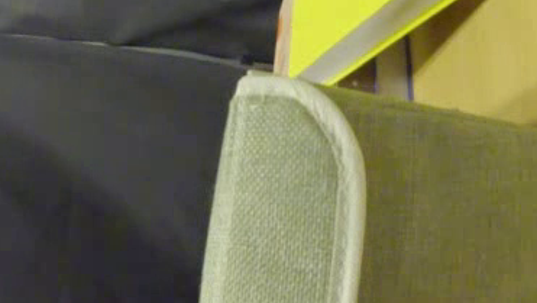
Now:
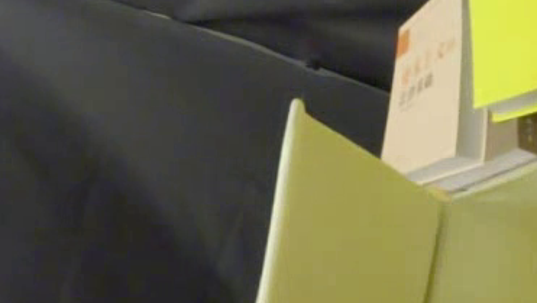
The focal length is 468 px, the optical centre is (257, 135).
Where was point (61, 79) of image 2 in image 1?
[23, 114]
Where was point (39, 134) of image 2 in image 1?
[14, 165]
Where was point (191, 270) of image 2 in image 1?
[171, 265]
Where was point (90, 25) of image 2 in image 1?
[39, 62]
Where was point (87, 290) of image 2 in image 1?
[79, 298]
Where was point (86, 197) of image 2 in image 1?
[62, 216]
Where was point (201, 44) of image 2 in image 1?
[137, 61]
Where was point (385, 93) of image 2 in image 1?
hidden
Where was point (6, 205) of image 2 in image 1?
out of view
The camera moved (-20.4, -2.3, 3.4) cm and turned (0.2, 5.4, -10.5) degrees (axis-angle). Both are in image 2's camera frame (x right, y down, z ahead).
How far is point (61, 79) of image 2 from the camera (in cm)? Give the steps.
In image 1: (23, 114)
Lens distortion: too large to triangulate
Estimated depth ~ 88.5 cm
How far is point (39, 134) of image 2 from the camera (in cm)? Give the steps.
In image 1: (14, 165)
Lens distortion: too large to triangulate
Estimated depth ~ 86.2 cm
